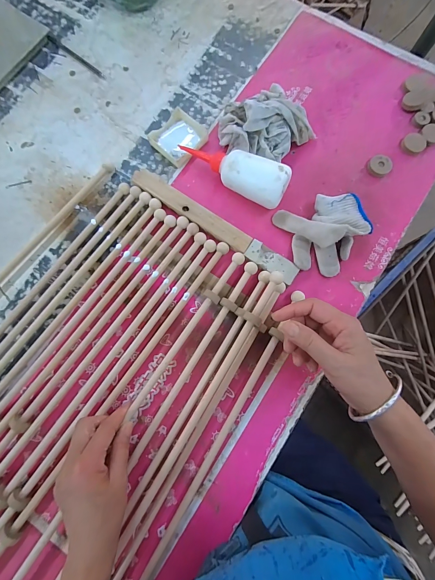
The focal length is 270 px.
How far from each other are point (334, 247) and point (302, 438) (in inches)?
11.99

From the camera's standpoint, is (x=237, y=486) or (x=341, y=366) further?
(x=237, y=486)

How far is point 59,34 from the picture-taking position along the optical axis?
0.50 metres

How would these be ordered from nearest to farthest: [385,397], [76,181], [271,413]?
[385,397] < [271,413] < [76,181]

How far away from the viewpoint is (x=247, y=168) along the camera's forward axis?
388 millimetres

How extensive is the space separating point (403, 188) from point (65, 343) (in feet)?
1.87

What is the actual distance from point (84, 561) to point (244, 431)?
21.0 centimetres

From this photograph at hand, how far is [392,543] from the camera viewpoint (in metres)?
0.35

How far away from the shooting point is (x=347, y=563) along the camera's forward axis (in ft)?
0.72

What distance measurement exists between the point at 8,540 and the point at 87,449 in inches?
6.80

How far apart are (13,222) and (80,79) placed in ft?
0.92

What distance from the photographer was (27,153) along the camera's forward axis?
1.507 feet

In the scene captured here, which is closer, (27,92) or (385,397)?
(385,397)

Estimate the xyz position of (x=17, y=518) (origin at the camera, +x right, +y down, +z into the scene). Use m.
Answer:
(-0.246, 0.281, 0.338)

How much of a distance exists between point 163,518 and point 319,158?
1.868ft

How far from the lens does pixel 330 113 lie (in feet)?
1.53

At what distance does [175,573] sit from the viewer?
339mm

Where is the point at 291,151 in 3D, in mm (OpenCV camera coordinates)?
(122, -228, 453)

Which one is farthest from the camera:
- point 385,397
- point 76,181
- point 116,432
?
point 76,181

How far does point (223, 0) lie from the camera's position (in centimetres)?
51.0

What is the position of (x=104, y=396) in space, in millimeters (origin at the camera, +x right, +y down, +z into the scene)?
(-156, 147, 377)

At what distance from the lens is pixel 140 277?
1.350 feet

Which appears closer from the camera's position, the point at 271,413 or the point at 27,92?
the point at 271,413
